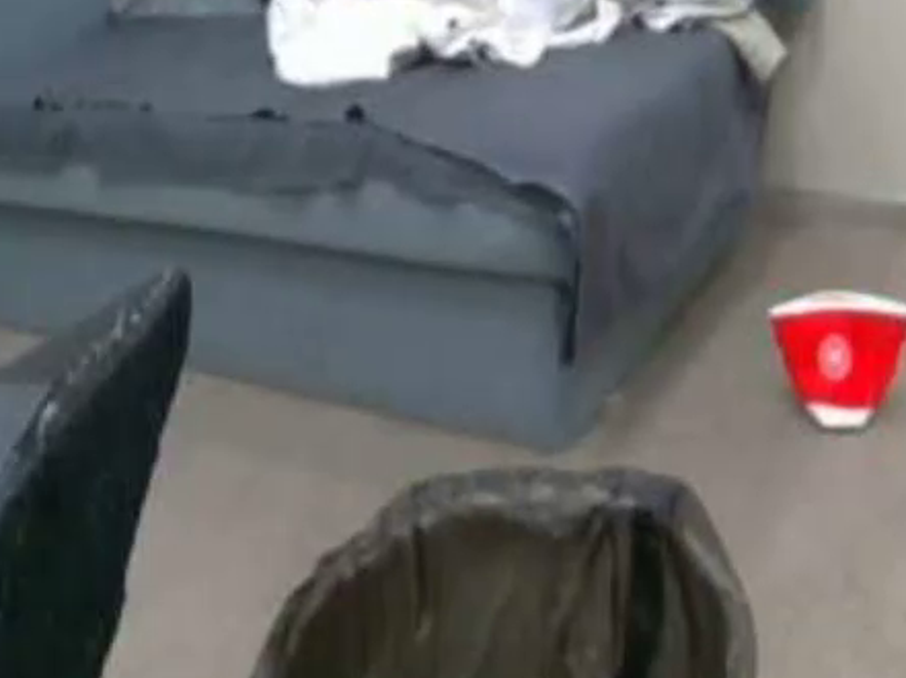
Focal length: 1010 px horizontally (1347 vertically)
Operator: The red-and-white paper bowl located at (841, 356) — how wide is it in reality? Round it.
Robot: About 13 centimeters.
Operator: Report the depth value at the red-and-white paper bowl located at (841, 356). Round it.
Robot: Somewhere near 112 centimeters.
